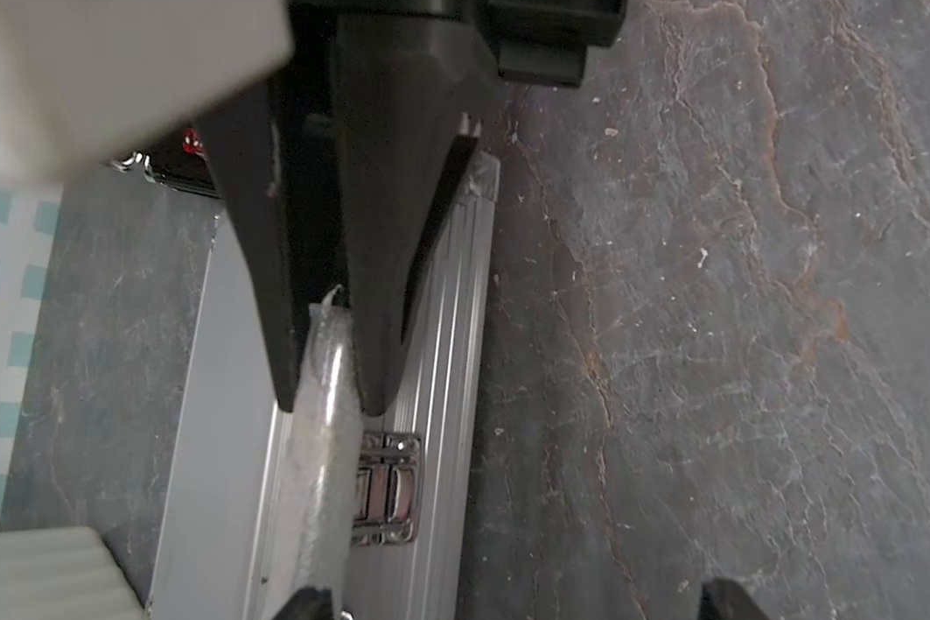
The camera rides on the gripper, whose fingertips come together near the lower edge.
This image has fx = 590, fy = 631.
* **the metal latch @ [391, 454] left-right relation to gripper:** Left.
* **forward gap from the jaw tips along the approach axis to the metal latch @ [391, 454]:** 6 centimetres.
